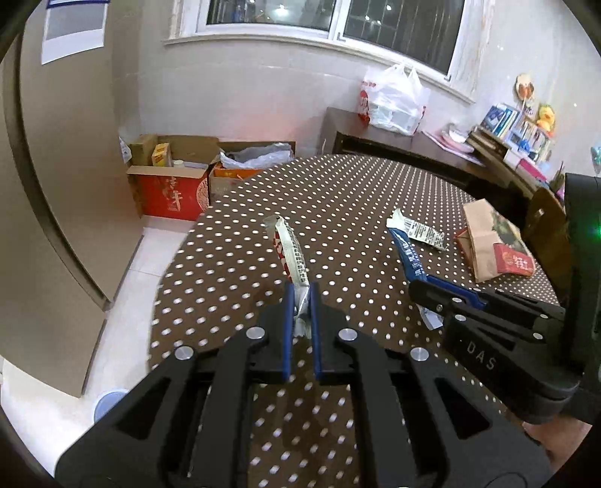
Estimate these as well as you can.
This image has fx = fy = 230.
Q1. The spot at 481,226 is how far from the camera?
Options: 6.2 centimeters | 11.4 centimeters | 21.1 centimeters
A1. 21.1 centimeters

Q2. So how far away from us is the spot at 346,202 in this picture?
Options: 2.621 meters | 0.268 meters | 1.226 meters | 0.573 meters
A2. 0.268 meters

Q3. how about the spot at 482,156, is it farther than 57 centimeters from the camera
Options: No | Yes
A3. Yes

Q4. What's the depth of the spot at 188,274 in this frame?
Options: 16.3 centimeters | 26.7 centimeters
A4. 16.3 centimeters

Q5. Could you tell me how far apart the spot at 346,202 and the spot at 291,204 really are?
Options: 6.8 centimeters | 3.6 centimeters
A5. 6.8 centimeters

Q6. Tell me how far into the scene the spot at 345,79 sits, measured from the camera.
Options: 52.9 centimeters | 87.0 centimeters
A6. 87.0 centimeters

